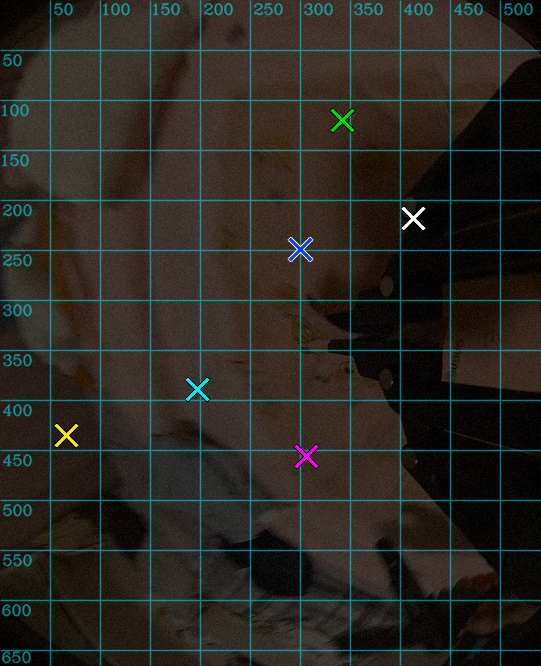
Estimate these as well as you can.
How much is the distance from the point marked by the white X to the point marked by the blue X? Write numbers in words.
Eleven centimetres.

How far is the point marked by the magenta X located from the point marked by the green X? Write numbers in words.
Thirty-one centimetres.

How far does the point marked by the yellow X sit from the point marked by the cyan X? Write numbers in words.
One hundred six centimetres.

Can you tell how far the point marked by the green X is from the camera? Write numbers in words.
Eleven centimetres.

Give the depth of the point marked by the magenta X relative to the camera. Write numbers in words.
Twenty-six centimetres.

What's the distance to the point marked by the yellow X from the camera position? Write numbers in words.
Eighty-three centimetres.

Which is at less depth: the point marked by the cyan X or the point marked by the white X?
The point marked by the white X.

